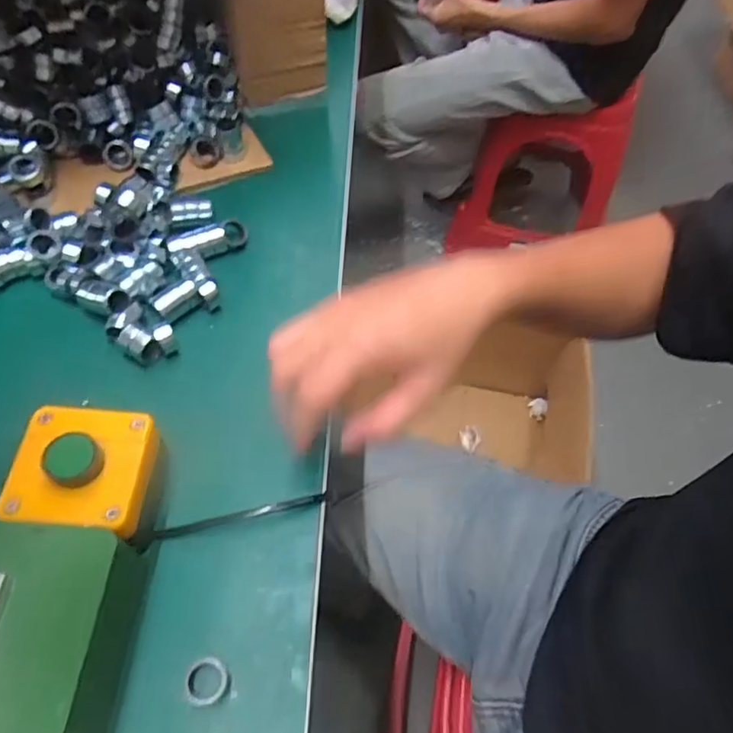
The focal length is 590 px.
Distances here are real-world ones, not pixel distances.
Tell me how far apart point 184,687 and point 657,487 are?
105.0 cm

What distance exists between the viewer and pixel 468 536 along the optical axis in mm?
525

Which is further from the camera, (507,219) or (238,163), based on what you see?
(507,219)

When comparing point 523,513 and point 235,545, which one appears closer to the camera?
point 235,545

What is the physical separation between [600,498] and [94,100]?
0.571 meters

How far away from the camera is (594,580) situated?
0.438 metres

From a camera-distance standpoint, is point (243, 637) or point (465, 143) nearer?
point (243, 637)

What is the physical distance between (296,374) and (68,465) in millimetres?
129

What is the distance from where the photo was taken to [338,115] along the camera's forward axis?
631mm

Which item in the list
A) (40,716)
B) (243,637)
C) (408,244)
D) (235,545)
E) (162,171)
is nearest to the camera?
(40,716)

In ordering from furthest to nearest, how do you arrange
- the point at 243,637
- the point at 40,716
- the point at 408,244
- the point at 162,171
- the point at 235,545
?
the point at 408,244 > the point at 162,171 > the point at 235,545 > the point at 243,637 > the point at 40,716

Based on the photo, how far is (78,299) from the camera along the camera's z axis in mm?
438

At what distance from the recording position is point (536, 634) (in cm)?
46.8

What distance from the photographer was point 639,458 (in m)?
1.135

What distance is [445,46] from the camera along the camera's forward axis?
1.232 meters

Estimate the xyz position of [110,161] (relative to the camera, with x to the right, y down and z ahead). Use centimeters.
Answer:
(-22.0, -17.5, 51.4)

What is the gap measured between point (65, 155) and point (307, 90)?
22.8cm

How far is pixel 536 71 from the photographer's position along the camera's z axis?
1.014 metres

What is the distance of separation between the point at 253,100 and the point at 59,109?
16.6 centimetres

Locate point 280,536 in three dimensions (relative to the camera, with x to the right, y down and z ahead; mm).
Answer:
(-53, 106, 368)

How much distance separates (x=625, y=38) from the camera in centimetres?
100.2

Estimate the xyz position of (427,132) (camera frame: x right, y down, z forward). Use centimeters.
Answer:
(11.1, -42.0, 105.7)

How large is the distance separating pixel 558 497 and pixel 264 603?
0.310 metres
